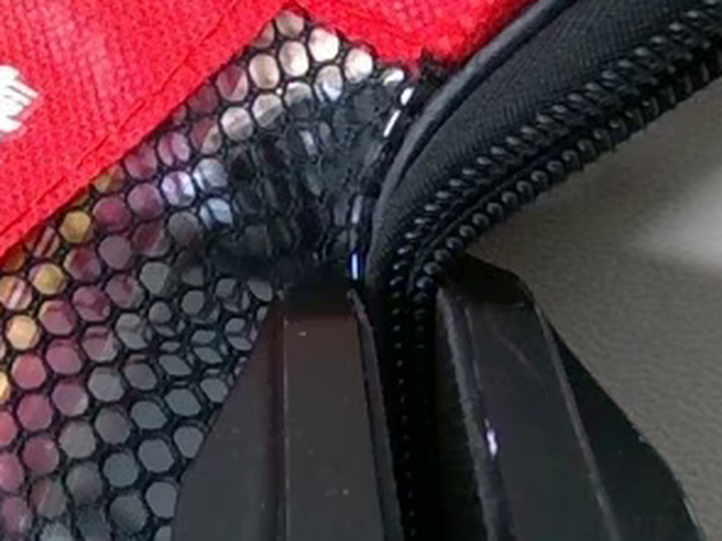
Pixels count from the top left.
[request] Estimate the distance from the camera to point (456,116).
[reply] The distance between the lens and point (456,116) is 8cm.
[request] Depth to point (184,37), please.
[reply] The camera sees point (184,37) at a depth of 10cm.
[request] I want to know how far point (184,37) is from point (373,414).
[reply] Straight-line distance, point (184,37) to point (373,414): 5cm.
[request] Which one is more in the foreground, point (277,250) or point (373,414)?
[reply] For point (277,250) versus point (373,414), closer to the camera is point (373,414).
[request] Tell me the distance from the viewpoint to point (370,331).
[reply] The camera's distance to point (370,331) comes out to 8cm.
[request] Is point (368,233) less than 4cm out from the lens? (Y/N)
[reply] N.
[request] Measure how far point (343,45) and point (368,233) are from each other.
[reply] The Euclidean distance from point (343,45) to point (368,233) measures 2cm.
